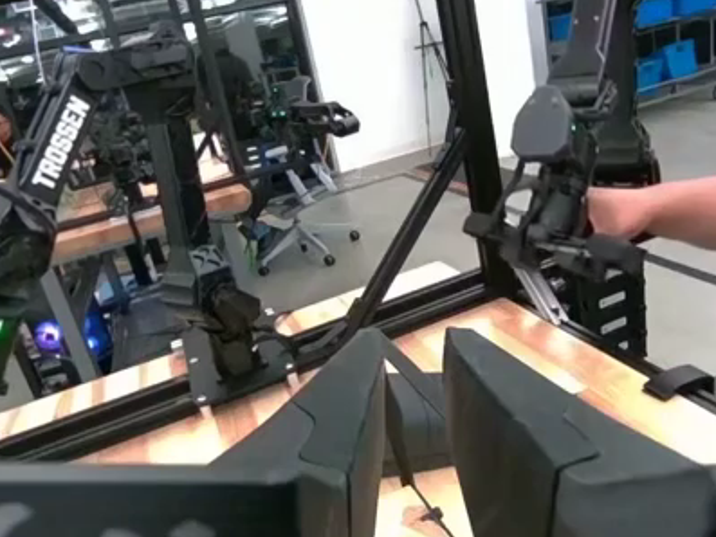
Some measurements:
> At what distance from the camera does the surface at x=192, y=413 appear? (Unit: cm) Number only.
71.0
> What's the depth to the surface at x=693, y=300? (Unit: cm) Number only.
255.6
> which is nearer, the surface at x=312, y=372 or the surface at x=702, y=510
surface at x=702, y=510
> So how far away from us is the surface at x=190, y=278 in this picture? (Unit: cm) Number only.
65.2
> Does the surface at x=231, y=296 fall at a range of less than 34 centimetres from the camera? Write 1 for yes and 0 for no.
0
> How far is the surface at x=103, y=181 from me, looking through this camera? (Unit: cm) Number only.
223.1
